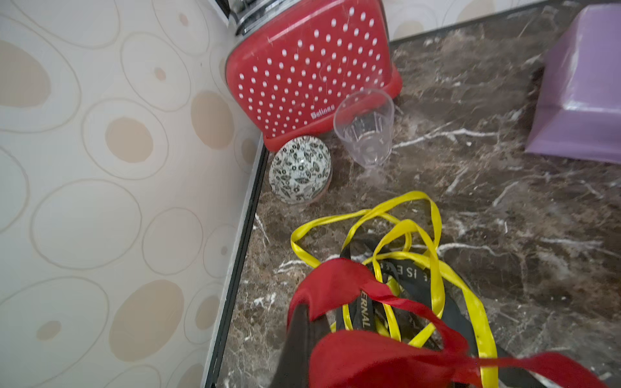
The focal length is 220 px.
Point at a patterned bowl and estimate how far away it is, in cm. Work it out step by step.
Position in the image: (300, 170)
Opposite edges: (268, 177), (331, 163)
Apparent size = √((331 - 268)² + (177 - 163)²) = 65 px
True size ≈ 11.1 cm
Distance from the camera = focal length · true size / apparent size = 220 · 11.1 / 65 = 37.6 cm
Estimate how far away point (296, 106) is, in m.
0.36
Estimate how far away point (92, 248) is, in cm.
26.9
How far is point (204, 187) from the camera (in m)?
0.42
